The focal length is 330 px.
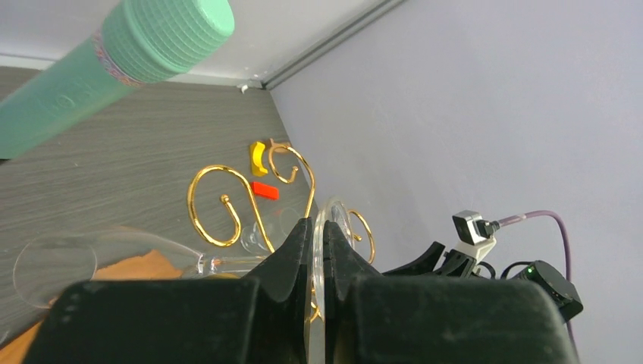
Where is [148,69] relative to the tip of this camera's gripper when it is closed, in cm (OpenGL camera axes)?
(-8.9, 7.9, -2.5)

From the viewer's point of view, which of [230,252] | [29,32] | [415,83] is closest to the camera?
[29,32]

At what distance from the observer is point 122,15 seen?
0.16 m

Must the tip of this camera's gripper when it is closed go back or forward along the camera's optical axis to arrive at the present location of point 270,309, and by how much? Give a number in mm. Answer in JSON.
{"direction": "back", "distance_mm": 105}

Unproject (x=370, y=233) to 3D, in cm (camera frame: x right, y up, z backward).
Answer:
(13.3, -13.9, -89.3)

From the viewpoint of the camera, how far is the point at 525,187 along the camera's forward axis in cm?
71.3

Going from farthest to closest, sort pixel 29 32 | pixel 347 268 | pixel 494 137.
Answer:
pixel 494 137, pixel 29 32, pixel 347 268

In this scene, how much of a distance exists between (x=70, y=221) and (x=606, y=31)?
93.6 centimetres

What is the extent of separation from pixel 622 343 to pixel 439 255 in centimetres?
56.7

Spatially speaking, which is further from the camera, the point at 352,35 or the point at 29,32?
the point at 352,35

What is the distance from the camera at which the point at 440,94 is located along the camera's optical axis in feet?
2.48

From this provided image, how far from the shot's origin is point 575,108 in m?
0.65

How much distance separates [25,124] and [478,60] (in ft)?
2.50

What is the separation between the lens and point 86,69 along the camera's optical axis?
179mm

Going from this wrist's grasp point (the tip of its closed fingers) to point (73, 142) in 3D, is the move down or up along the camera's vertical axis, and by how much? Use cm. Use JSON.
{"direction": "up", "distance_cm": 7.6}

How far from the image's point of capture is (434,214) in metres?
0.81

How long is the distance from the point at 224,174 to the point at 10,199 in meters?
0.34

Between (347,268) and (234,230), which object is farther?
(234,230)

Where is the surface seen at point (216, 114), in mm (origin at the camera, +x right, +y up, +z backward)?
(-230, 149, -717)

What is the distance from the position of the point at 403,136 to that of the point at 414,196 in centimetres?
15.1

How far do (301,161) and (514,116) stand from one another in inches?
20.87

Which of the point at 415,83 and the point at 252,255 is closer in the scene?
the point at 252,255

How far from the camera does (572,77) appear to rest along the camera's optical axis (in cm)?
63.7

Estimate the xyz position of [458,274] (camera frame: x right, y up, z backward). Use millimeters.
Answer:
(174, -117, -414)

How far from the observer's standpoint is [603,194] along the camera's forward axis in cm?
65.3

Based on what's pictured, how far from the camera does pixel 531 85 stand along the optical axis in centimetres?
67.0

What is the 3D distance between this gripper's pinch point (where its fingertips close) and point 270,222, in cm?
60.0
